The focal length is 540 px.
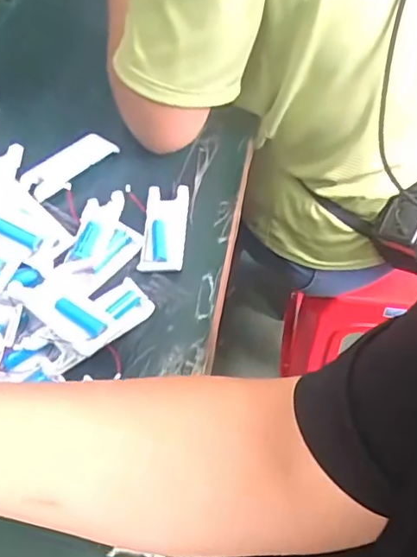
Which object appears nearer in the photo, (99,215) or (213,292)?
(213,292)

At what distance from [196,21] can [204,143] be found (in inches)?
6.21

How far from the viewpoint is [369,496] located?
28.5 centimetres

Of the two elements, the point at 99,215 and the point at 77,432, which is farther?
the point at 99,215

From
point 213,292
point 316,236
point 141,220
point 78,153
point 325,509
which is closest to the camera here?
point 325,509

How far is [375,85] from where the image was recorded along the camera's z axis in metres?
0.52

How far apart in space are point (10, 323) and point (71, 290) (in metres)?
0.06

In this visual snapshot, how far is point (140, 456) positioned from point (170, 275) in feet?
0.68

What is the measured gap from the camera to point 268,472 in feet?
1.05

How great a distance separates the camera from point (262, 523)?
32.3 centimetres

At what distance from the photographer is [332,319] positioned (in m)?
0.87

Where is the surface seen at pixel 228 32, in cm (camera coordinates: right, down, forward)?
(1.9, -20.1, 47.6)

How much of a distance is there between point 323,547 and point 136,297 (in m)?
0.25

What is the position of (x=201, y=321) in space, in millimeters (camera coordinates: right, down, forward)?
(-5, 40, 477)

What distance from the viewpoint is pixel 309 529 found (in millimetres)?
321

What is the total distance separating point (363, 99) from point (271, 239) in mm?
247

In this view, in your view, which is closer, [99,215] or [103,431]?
[103,431]

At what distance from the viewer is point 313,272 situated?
745 millimetres

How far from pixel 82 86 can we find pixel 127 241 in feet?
1.26

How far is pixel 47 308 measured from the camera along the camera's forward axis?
0.45m

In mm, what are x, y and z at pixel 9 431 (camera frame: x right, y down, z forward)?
(-119, 93, 324)

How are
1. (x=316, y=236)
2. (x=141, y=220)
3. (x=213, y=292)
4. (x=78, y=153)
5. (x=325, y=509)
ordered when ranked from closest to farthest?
(x=325, y=509) → (x=213, y=292) → (x=141, y=220) → (x=78, y=153) → (x=316, y=236)

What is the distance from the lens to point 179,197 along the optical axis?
1.800ft
